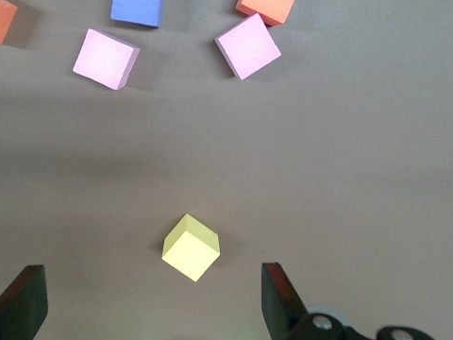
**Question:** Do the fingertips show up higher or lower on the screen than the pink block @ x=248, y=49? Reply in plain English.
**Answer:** In the camera image, the fingertips appear lower than the pink block @ x=248, y=49.

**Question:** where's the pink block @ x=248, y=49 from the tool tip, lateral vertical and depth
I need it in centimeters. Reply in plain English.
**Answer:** Seen from the gripper's frame, the fingertips reach the pink block @ x=248, y=49 by moving 10.2 centimetres to the right, 13.4 centimetres up and 31.2 centimetres forward.

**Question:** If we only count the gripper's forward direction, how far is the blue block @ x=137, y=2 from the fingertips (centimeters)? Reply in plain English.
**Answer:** Measured along the approach axis, the fingertips are short of the blue block @ x=137, y=2 by 31.2 centimetres.

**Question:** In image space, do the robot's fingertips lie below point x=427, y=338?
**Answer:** No.

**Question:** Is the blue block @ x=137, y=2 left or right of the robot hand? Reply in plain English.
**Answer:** With respect to the fingers, the blue block @ x=137, y=2 is located on the left.

